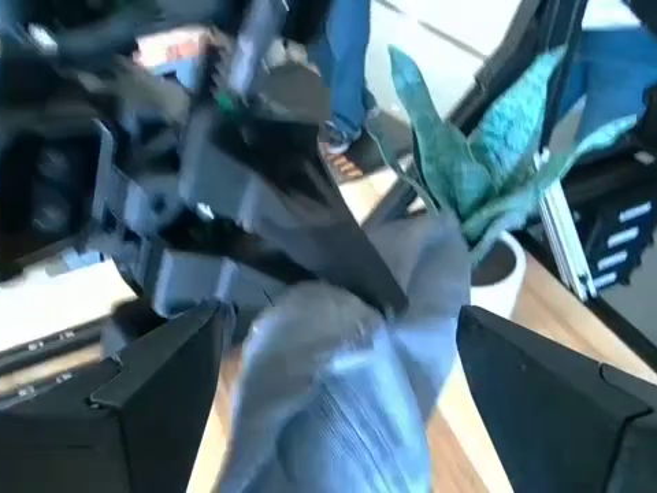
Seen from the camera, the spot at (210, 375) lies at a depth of 0.093 meters.
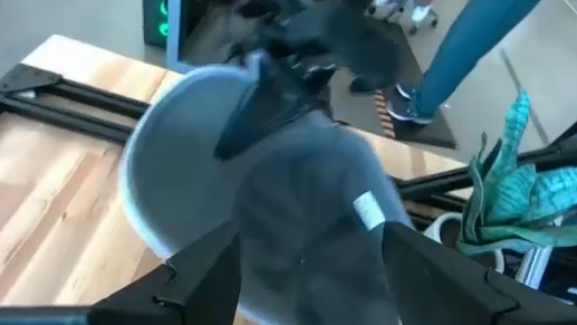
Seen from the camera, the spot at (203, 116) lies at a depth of 0.245 meters.
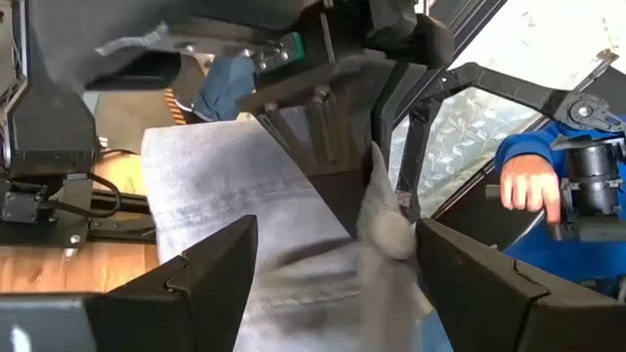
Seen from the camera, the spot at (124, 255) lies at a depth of 0.410 meters.
